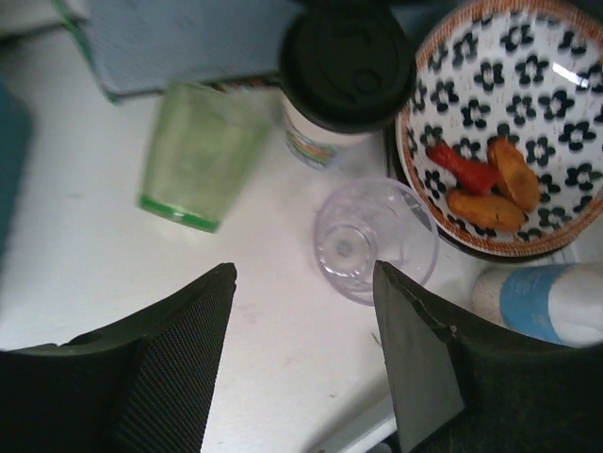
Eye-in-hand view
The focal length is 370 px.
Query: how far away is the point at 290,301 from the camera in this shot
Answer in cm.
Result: It's roughly 30.9 cm from the lens.
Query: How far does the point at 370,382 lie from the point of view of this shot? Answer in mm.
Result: I'd say 309 mm.
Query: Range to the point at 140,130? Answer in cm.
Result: Close to 31.4 cm.
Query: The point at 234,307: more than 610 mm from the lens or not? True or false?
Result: false
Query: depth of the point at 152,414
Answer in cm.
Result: The camera is 7.0 cm from the point at 152,414.
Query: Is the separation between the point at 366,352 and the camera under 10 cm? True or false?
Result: false
